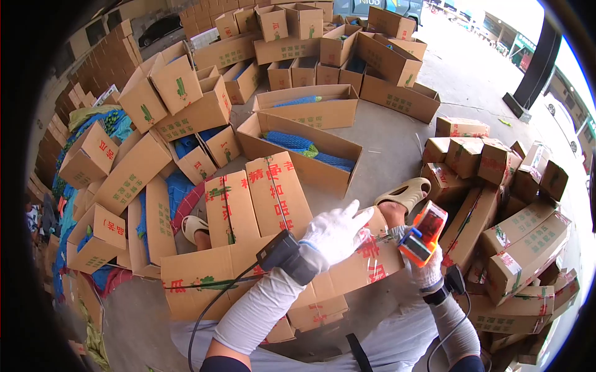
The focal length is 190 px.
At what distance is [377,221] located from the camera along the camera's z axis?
386mm

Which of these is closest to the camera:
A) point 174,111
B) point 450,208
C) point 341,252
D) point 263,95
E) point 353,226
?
point 341,252

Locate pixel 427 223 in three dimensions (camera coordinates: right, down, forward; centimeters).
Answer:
(21.1, 6.4, 30.9)

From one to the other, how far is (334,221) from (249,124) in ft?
2.208

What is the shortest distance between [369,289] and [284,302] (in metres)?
0.495

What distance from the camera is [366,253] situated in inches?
13.87

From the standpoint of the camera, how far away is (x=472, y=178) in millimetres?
652

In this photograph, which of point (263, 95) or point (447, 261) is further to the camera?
point (263, 95)

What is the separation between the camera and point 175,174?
2.740 feet

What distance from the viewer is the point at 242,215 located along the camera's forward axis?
51.3 centimetres

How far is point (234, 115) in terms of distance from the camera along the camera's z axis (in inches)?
42.25

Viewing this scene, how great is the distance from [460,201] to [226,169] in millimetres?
1126

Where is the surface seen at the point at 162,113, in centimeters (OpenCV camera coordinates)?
(-59.0, -29.4, 51.7)

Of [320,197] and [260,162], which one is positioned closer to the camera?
[260,162]

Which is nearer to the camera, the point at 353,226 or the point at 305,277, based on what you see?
the point at 305,277

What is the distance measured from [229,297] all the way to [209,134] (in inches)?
30.98

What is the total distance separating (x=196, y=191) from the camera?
79.3 cm

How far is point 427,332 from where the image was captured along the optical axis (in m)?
0.354

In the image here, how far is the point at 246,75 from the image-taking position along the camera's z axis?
104.3 cm

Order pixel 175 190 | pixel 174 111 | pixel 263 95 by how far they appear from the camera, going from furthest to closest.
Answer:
pixel 263 95 > pixel 175 190 > pixel 174 111

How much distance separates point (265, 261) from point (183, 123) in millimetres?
778

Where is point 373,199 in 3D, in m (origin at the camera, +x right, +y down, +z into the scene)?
(0.262, 0.043, 0.834)

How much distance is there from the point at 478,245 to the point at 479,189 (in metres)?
0.252
